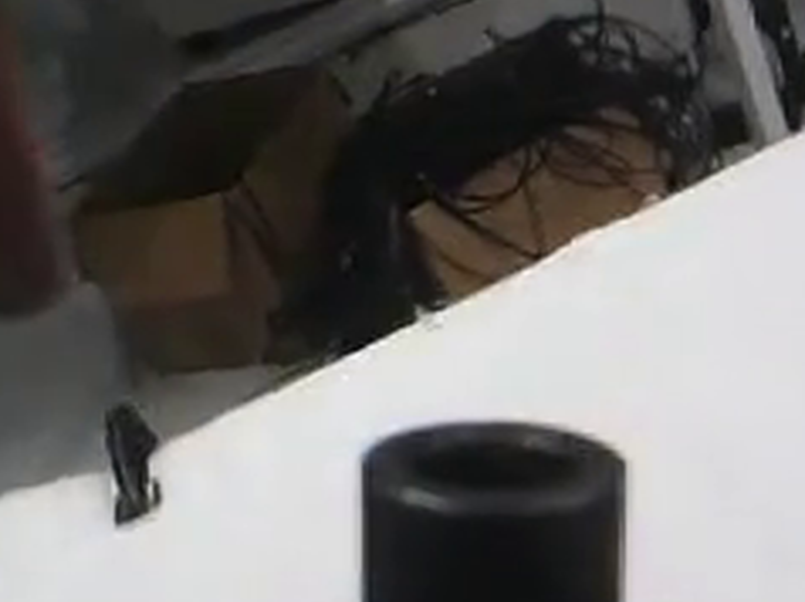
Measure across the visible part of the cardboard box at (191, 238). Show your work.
Actual size ~ 41.3 cm
Edge pixels: (139, 359), (261, 77)
Size in pixels = sqrt((261 - 139)**2 + (359 - 77)**2) = 307 px
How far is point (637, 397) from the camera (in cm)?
67.8
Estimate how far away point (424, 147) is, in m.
2.07
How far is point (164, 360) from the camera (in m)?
2.15
